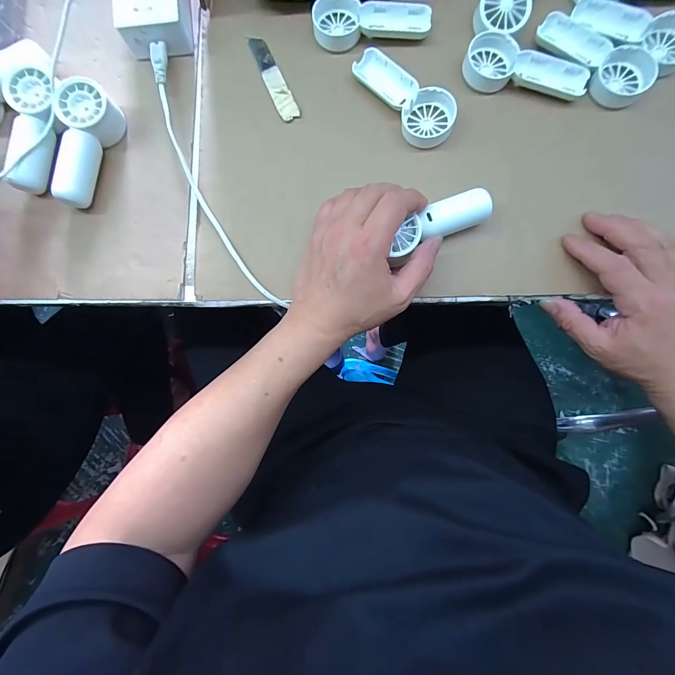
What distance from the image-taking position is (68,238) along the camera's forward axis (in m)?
0.32

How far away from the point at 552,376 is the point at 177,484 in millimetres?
1059

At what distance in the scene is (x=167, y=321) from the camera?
0.71m

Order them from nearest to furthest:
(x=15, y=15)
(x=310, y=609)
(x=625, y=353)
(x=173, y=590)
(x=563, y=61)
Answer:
1. (x=310, y=609)
2. (x=173, y=590)
3. (x=625, y=353)
4. (x=563, y=61)
5. (x=15, y=15)

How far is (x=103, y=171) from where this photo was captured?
32.4cm

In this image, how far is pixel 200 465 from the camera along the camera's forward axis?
9.46 inches

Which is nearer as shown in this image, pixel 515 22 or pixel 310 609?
pixel 310 609

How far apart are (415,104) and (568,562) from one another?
371mm

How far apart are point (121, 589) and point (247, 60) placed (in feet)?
1.48

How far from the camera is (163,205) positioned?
12.55 inches

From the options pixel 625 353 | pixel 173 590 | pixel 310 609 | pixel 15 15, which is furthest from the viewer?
pixel 15 15

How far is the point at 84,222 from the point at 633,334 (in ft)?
1.65

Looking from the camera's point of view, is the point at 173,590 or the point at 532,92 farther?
the point at 532,92

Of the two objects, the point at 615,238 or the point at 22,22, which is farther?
the point at 22,22

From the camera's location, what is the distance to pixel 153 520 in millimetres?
225

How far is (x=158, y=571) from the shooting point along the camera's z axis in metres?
0.22

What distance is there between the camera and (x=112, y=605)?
0.19 metres

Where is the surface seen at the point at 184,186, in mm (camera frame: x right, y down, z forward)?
(-149, -147, 318)

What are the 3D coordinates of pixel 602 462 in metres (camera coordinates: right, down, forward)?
(0.766, 0.362, 0.944)

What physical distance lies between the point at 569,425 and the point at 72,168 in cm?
111.0

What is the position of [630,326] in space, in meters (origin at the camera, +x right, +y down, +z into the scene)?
(0.239, -0.009, 0.267)

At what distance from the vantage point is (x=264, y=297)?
0.31 m

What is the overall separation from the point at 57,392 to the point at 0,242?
0.34m
